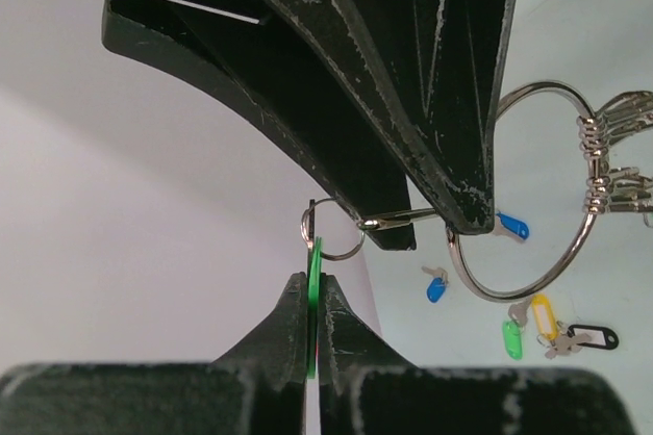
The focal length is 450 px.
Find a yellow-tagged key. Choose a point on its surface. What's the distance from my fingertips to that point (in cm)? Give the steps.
Where the fingertips would meet: pixel (315, 281), depth ≈ 14.9 cm
Yellow-tagged key: pixel (543, 312), depth ≈ 47.1 cm
Forward = object depth - fingertip depth = 47.1 - 14.9 = 32.2 cm
Right of the fingertips ≈ 23.7 cm
Down from the fingertips ≈ 7.4 cm
Total distance = √(forward² + right² + down²) = √(32.2² + 23.7² + 7.4²) = 40.7 cm
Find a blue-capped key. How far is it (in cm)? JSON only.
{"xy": [438, 283], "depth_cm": 61.7}
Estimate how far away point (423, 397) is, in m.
0.03
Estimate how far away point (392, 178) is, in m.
0.15
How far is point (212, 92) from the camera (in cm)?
14.9
